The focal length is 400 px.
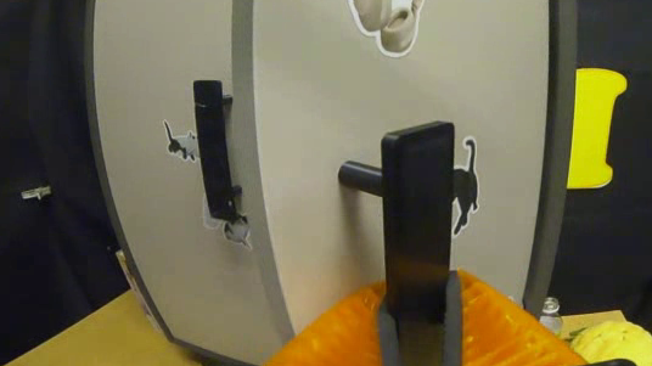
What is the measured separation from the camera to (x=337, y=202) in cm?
13.0

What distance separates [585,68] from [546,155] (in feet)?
1.75

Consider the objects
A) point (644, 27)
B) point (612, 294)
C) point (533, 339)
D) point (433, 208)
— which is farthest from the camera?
point (612, 294)

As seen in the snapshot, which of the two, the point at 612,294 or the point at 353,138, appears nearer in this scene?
the point at 353,138

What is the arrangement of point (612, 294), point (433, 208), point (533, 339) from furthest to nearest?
point (612, 294), point (433, 208), point (533, 339)

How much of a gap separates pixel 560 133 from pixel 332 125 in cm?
17.1

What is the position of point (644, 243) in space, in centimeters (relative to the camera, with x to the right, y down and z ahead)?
(68.7, 20.6, 66.3)

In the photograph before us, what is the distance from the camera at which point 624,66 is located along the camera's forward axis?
0.55 m

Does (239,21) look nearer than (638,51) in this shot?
Yes

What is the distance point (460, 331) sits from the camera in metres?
0.10

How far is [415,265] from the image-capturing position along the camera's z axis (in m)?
0.12

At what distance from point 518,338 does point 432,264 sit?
0.135 ft

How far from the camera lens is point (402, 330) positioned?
11.6 cm

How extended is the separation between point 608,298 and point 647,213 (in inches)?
10.55

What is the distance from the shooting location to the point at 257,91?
4.03 inches

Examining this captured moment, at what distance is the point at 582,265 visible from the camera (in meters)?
0.73

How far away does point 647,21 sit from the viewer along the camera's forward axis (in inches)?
19.67

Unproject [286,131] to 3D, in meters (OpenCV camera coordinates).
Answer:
(-0.012, -0.016, 0.112)

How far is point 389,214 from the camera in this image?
111 millimetres

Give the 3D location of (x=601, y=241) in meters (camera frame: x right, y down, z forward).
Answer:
(0.576, 0.180, 0.693)

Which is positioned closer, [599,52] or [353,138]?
[353,138]

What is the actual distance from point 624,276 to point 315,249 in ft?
3.03

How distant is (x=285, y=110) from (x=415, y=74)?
0.190ft
